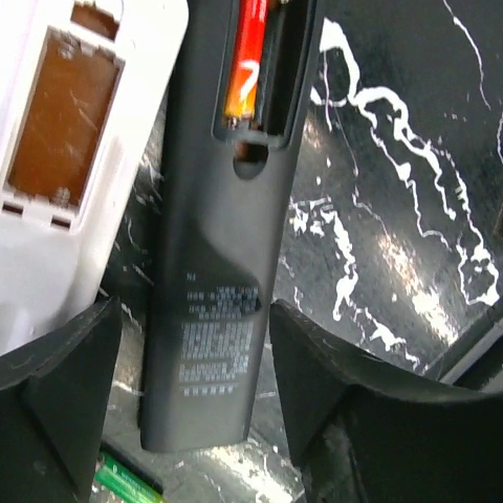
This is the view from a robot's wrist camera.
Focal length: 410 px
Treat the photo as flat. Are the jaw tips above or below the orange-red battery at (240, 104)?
below
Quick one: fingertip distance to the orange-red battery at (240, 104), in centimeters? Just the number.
7.1
